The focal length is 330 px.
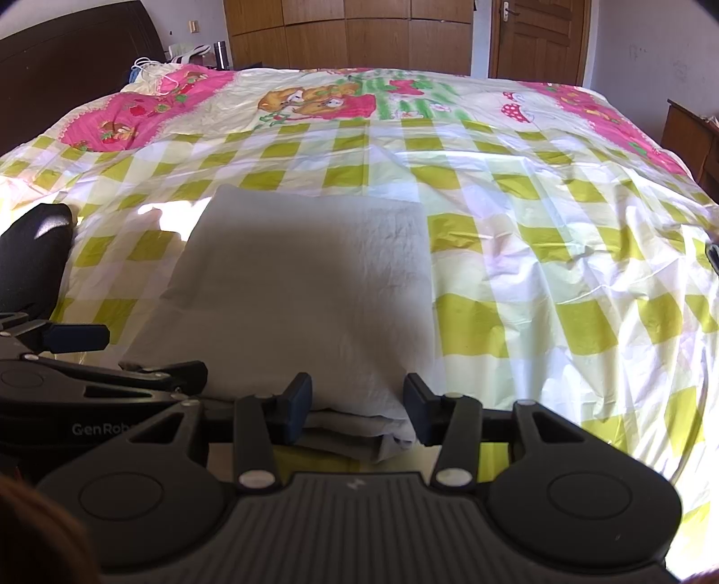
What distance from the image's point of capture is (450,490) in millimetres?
53

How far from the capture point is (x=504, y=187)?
0.38m

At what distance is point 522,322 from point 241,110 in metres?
0.84

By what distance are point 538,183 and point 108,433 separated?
1.630 ft

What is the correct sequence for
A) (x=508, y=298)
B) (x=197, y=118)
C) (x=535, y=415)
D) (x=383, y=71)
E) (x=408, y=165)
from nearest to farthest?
(x=535, y=415)
(x=508, y=298)
(x=408, y=165)
(x=197, y=118)
(x=383, y=71)

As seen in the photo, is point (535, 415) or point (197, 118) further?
point (197, 118)

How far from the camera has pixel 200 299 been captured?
9.20 inches

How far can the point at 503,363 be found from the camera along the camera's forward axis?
0.23 meters

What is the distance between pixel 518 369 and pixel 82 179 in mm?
736

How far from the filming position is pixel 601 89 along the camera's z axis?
187.8cm

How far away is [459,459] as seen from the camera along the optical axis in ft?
0.20

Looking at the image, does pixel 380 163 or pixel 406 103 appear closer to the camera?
pixel 380 163

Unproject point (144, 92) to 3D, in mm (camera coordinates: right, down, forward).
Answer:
(-797, -792, 902)

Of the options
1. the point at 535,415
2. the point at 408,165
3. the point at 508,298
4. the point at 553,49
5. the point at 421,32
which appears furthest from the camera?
the point at 553,49

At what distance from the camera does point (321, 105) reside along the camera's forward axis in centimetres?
67.0

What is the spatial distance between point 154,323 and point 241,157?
371 mm

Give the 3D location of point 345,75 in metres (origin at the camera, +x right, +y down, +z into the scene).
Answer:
(-0.032, -0.769, 0.960)

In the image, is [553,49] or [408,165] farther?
[553,49]

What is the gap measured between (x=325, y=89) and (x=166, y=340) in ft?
2.72

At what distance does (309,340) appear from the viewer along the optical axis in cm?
20.9

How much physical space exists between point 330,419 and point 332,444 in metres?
0.02

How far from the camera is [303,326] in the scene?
8.56 inches

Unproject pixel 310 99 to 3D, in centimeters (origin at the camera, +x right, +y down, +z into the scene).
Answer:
(-11.1, -50.3, 72.5)
